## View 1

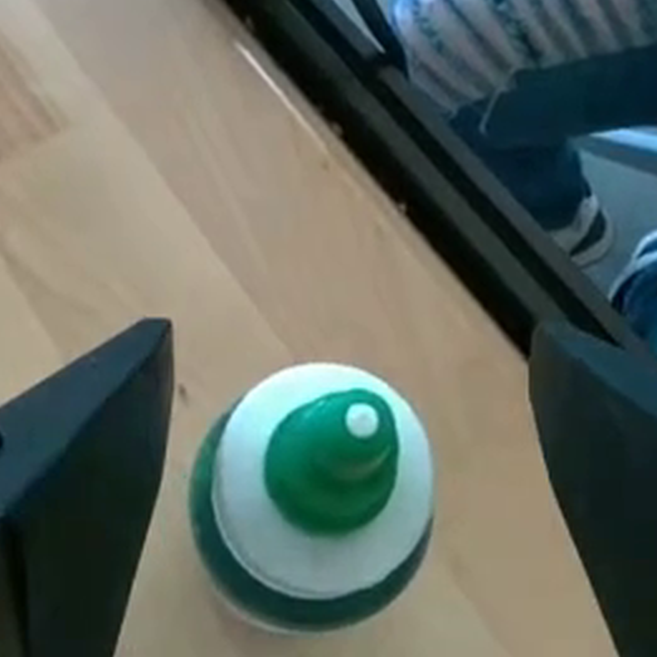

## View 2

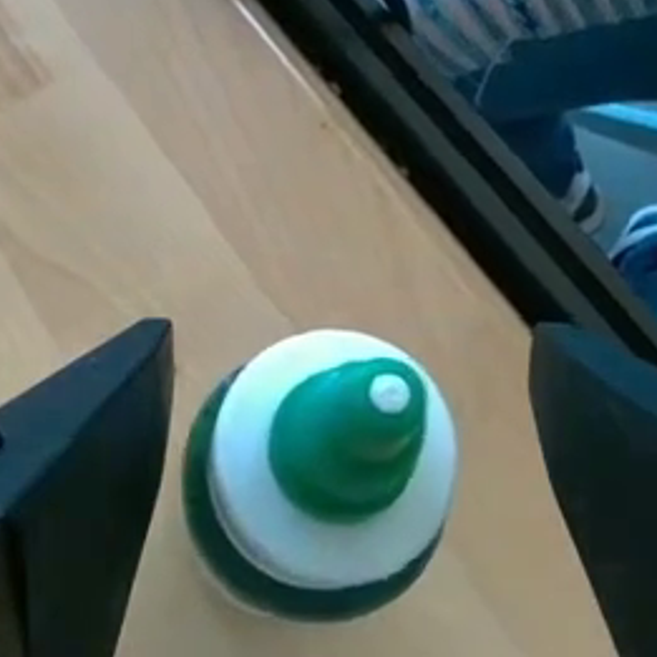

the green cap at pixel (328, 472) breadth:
0.016m
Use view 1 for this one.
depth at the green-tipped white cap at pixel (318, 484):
0.091m
